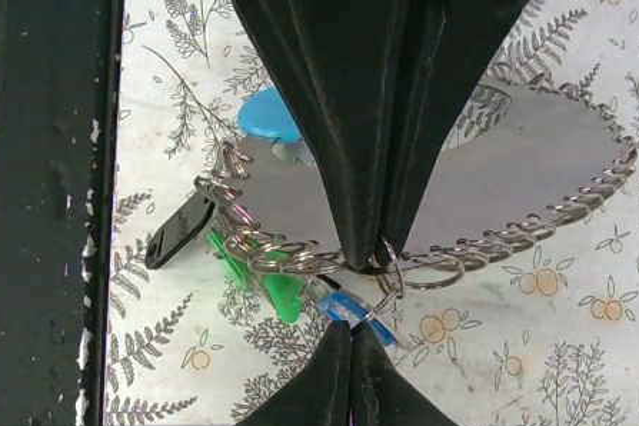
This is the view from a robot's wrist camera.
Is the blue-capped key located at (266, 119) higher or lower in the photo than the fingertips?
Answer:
higher
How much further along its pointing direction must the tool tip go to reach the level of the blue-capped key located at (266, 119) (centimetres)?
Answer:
9.1 cm
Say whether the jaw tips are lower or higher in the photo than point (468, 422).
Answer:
higher
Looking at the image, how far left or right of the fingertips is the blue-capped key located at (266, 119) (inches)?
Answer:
1.3 in left
